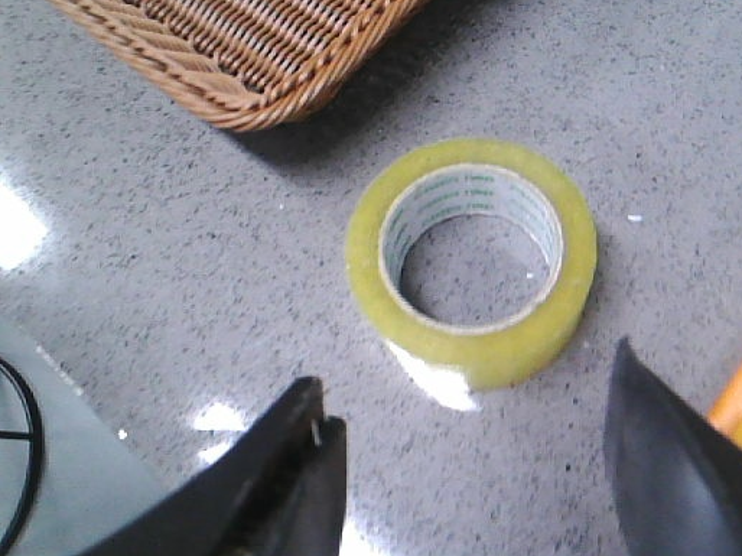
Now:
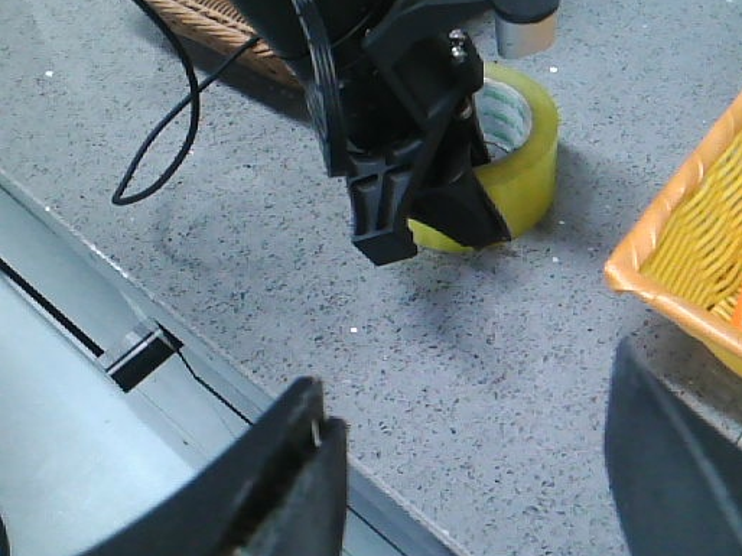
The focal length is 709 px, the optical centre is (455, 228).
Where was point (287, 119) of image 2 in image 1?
[259, 162]
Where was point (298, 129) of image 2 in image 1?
[271, 178]
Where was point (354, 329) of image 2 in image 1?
hidden
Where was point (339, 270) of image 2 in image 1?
hidden
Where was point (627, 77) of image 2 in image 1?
[678, 113]
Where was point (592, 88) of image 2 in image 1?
[634, 131]
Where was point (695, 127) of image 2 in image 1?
out of view
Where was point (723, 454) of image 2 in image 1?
on the gripper
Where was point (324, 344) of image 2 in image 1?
hidden
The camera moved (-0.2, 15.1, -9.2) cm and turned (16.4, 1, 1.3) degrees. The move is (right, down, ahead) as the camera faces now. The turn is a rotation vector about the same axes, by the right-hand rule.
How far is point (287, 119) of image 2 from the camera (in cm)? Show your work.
Match in image 1: (259, 162)
Lens distortion: small
Without the rotation = (259, 162) rotated by (-16.4, -1, -1.3) degrees = (243, 372)
Shift in y = 372 - 119 = 253 px
Pixels from centre = 372 - 228 = 144 px
Depth = (focal length * move down - pixels from centre * move ahead) / shift = (709 * 15.1 - 144 * (-9.2)) / 253 = (10705.9 - (-1324.8)) / 253 = 12030.7 / 253 = 47.6 cm
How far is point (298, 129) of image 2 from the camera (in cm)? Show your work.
Match in image 1: (271, 178)
Lens distortion: small
Without the rotation = (271, 178) rotated by (-16.4, -1, -1.3) degrees = (255, 388)
Shift in y = 388 - 129 = 259 px
Pixels from centre = 388 - 228 = 160 px
Depth = (focal length * move down - pixels from centre * move ahead) / shift = (709 * 15.1 - 160 * (-9.2)) / 259 = (10705.9 - (-1472)) / 259 = 12177.9 / 259 = 47.0 cm
